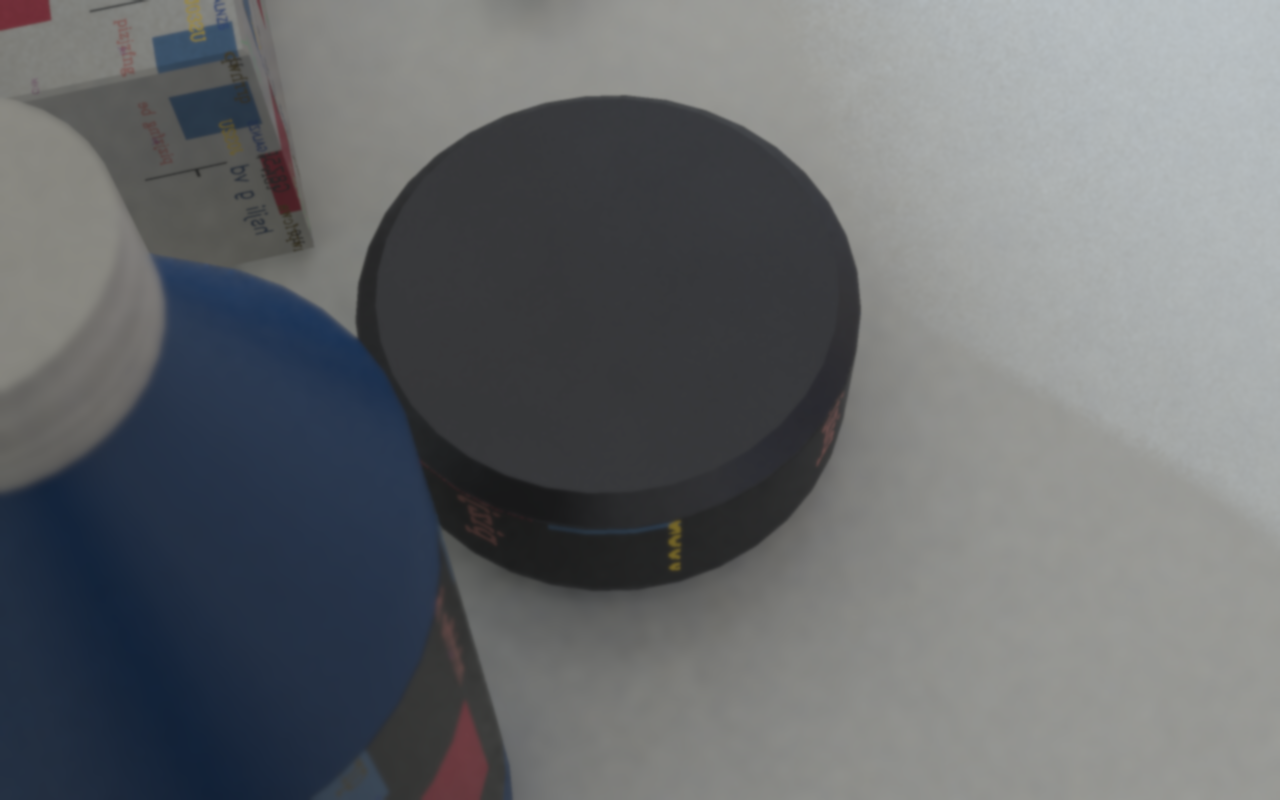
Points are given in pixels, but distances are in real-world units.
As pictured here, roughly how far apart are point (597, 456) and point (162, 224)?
10.0 cm

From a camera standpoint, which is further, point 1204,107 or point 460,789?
point 1204,107

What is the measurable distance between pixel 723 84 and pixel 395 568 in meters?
0.197

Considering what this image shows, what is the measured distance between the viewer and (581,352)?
0.274m

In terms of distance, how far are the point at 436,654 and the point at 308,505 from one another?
0.123 ft

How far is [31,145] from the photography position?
13.4cm

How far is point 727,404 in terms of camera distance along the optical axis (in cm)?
26.9

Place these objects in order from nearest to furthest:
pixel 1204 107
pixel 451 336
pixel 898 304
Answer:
pixel 451 336, pixel 898 304, pixel 1204 107

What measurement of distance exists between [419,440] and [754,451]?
0.176 feet

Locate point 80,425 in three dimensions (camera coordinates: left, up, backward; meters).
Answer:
(0.044, -0.002, -0.133)

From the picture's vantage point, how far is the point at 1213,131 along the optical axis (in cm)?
33.6

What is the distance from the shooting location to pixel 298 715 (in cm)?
16.2

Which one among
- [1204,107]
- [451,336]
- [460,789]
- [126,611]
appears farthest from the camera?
[1204,107]

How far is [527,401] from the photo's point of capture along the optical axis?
27.0 centimetres

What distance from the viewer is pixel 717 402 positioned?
0.270 m

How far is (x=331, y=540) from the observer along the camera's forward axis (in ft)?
0.530

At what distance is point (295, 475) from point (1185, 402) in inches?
7.86

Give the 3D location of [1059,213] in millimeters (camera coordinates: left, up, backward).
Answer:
(-81, 36, -328)

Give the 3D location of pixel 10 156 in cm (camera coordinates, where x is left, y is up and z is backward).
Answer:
(5.0, 1.9, -13.4)

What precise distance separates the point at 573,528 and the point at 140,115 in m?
0.101

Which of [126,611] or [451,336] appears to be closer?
[126,611]

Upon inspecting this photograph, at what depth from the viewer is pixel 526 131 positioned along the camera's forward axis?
11.64 inches

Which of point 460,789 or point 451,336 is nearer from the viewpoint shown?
point 460,789
